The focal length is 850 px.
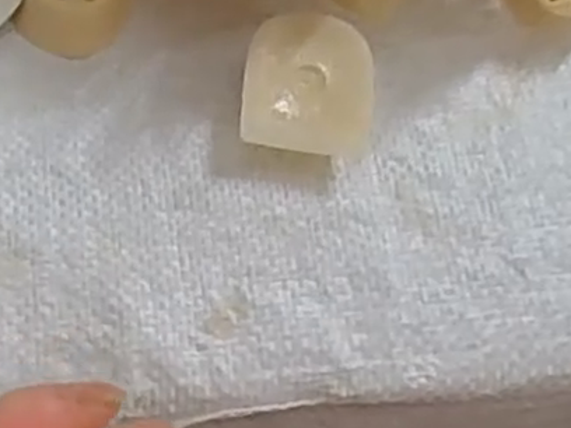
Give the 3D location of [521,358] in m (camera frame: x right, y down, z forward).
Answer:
(0.065, 0.042, 0.280)

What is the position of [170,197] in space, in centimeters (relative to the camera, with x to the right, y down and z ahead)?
(-3.7, -0.5, 26.9)

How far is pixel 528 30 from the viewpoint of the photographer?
0.323m

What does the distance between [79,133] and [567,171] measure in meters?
0.156

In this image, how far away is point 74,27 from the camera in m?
0.271

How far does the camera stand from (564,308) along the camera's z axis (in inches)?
11.34

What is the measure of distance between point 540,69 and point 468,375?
4.34 inches

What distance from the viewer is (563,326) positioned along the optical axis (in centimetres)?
28.5

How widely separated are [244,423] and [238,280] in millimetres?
44

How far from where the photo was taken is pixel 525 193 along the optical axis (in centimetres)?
29.9

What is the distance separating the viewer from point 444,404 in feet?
0.906

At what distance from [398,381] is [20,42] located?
0.523 ft

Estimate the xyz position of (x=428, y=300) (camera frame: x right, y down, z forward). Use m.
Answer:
(0.040, 0.026, 0.279)

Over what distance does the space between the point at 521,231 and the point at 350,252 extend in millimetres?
54

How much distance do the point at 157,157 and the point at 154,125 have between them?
0.012 meters

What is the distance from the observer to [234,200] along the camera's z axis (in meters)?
0.274

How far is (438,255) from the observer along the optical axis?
28.5 cm

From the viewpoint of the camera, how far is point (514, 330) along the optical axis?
28.2 centimetres
